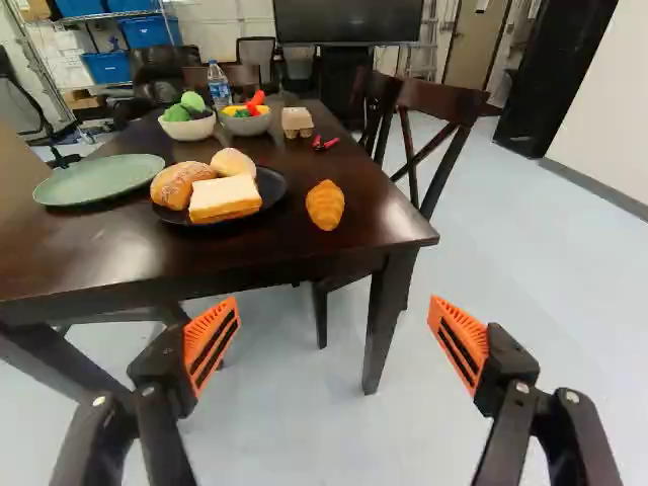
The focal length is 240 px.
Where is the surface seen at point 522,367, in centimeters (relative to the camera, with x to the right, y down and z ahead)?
(8.6, 5.2, 10.9)

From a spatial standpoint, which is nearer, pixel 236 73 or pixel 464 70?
pixel 236 73

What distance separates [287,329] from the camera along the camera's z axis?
1.058 metres

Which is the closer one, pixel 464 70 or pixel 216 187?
pixel 216 187

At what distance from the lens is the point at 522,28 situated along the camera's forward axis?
4.189m

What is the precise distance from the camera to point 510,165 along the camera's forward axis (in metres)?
2.493

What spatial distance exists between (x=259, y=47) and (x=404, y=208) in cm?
284.1

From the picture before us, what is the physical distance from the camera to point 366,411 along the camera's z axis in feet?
2.693

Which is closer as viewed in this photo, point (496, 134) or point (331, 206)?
point (331, 206)

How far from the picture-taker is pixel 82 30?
8.005 ft

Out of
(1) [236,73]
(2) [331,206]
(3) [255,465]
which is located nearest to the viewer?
(2) [331,206]

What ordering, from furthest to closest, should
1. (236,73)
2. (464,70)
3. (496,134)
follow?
(464,70) > (496,134) > (236,73)

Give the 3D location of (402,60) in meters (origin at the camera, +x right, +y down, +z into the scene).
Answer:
(1.135, -3.231, 3.997)

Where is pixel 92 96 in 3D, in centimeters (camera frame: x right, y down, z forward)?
(-303.9, -197.0, 291.2)

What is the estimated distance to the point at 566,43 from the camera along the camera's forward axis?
2064mm

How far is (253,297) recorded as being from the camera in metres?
1.198

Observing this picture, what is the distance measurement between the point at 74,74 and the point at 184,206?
3901mm

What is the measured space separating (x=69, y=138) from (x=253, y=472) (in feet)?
15.458

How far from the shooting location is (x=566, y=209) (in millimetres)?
1841

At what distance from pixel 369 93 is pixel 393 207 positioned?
0.797 metres

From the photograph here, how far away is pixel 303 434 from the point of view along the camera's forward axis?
77.4 centimetres

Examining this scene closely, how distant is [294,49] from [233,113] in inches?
121.88

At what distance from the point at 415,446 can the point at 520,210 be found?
6.059 ft
